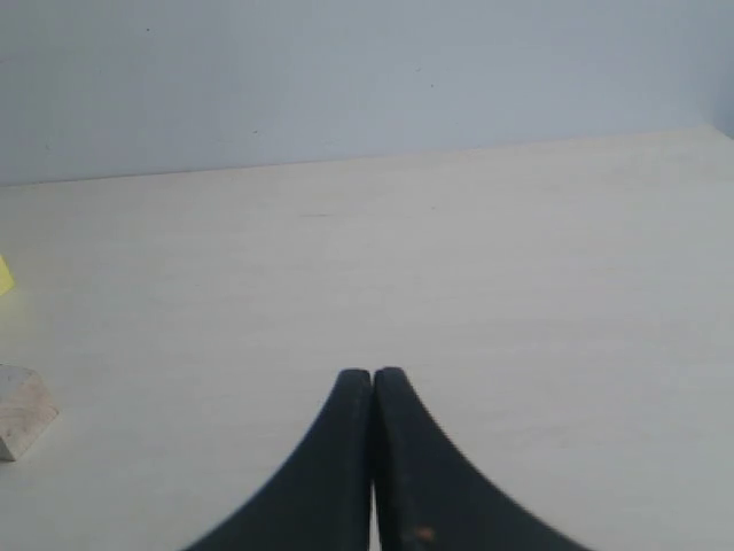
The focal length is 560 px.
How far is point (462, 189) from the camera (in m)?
0.599
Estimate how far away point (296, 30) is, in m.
0.612
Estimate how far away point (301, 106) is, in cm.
65.7
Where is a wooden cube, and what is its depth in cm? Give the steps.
Position in the image: (23, 410)
Edges: (28, 369), (28, 449)
Size in the image = 449 - 369 = 80 px
True size ≈ 4.9 cm
Depth = focal length · true size / size in the image = 560 · 4.9 / 80 = 34.3 cm
